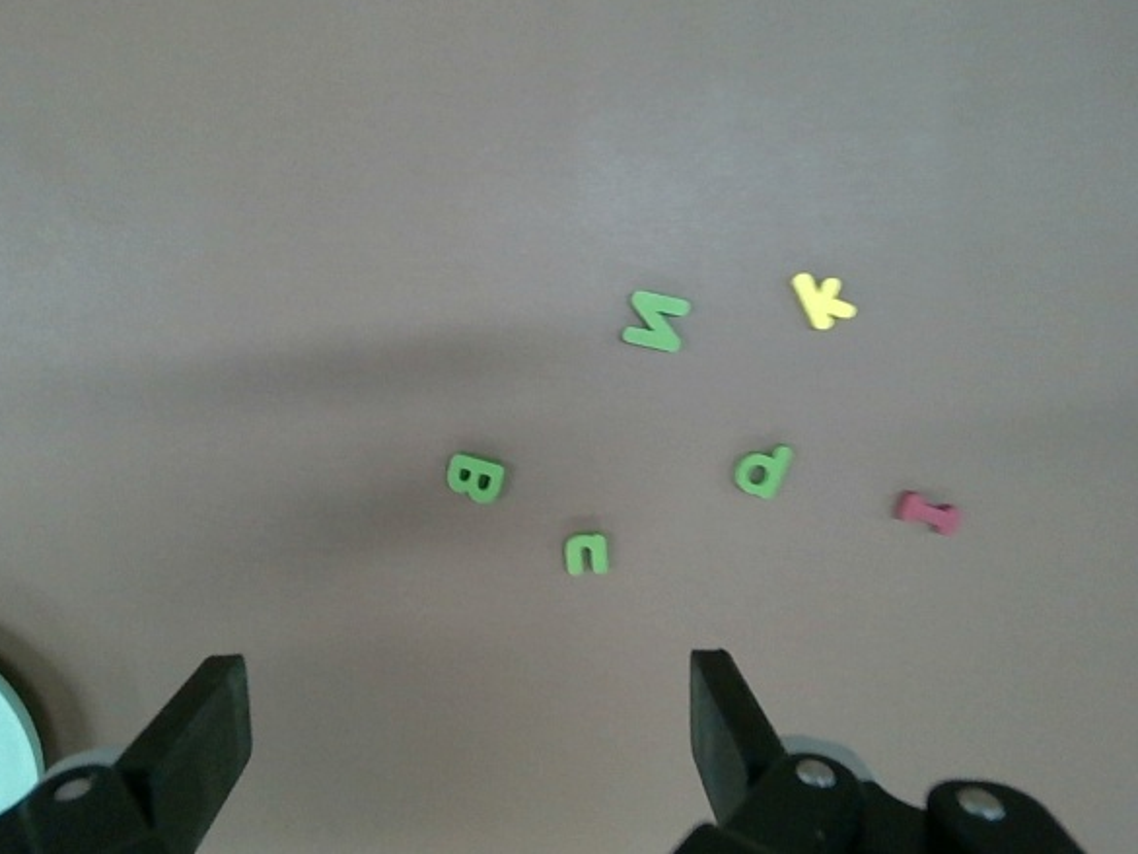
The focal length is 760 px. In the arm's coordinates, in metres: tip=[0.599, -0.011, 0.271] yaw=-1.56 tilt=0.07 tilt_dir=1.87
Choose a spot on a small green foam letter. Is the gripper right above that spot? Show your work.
Small green foam letter: pixel (473, 475)
Spot straight below the gripper: (529, 429)
Error right in the image ≈ -0.032 m
Error up in the image ≈ -0.026 m
Image right, in the arm's axes = (cos(yaw), sin(yaw)) = (cos(-1.56), sin(-1.56)) = (0.011, -1.000)
Image up, in the arm's axes = (-sin(yaw), cos(yaw)) = (1.000, 0.011)
Move = error right × image right + error up × image up = -0.032 × (0.011, -1.000) + (-0.026) × (1.000, 0.011) = (-0.026, 0.032) m
Goal = tip + move = (0.599, -0.011) + (-0.026, 0.032) = (0.573, 0.021) m
Length of the move = √((-0.026)² + 0.032²) = 0.041 m
Lined up (within 0.02 m)? 0.041 ≥ 0.02, so no
